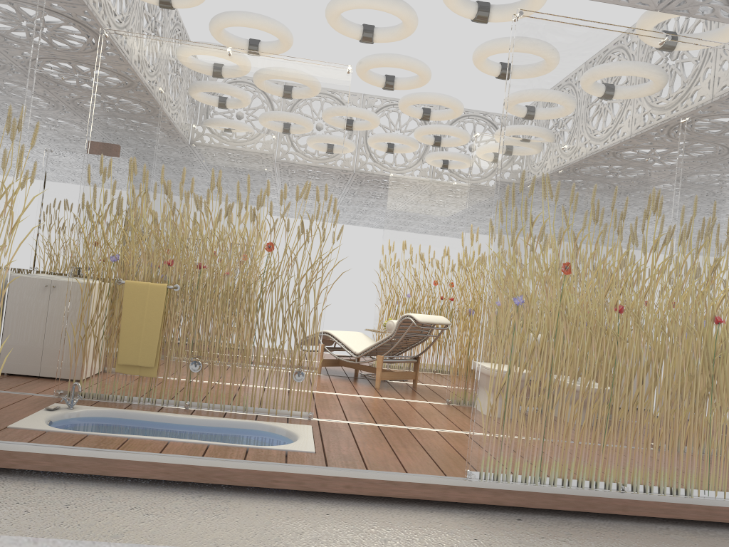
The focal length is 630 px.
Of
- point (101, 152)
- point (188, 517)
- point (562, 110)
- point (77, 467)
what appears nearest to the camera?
point (188, 517)

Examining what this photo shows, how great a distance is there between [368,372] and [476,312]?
7.20 feet

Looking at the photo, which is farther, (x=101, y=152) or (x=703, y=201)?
(x=101, y=152)

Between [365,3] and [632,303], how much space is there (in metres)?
2.76

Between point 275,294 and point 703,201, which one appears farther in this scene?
point 275,294

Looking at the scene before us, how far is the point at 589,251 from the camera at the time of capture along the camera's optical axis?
3.51m

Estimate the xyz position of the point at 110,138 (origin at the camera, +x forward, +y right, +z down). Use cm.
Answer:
(444, -179, -95)

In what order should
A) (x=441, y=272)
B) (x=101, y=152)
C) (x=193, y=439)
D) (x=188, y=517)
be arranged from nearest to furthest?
(x=188, y=517) → (x=193, y=439) → (x=101, y=152) → (x=441, y=272)

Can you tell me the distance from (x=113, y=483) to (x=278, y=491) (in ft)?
2.78

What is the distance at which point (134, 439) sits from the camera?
3.52 meters

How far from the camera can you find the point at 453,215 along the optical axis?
28.1 ft

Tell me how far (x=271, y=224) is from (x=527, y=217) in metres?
1.90

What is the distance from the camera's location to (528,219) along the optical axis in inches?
137

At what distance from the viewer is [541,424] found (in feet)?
11.3

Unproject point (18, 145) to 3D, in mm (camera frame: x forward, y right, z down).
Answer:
(3184, -1747, -644)

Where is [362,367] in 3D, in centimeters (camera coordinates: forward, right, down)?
(707, -2, 105)

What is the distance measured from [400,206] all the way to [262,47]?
335cm

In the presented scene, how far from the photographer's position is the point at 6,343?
498 centimetres

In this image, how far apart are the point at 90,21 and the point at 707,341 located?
4821 mm

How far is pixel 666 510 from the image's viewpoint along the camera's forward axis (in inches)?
140

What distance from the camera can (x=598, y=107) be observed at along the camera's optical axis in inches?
139

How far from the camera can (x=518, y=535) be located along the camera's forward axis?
3.15m

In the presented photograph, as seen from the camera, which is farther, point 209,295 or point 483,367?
point 209,295
